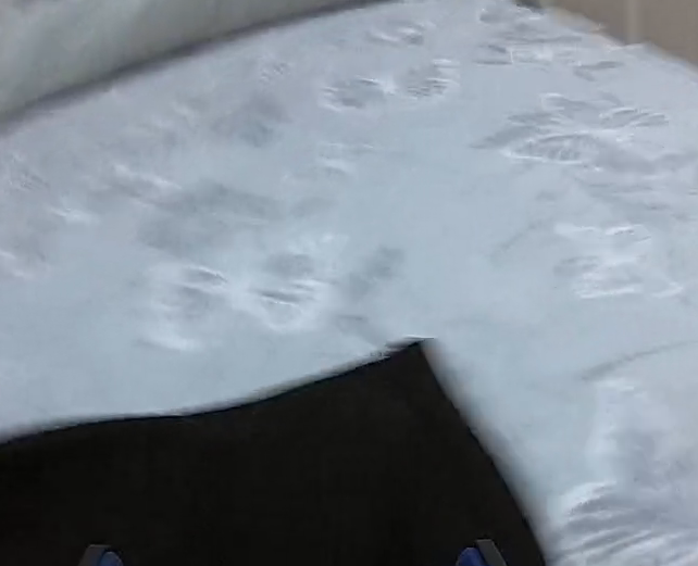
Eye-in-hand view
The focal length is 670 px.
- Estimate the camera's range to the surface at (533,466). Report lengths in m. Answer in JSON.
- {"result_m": 0.241}
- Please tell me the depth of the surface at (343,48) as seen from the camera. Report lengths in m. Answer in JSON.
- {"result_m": 0.716}
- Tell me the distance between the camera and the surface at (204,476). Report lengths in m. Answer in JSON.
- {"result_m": 0.253}
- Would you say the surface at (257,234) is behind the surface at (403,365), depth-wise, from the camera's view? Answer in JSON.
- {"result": true}
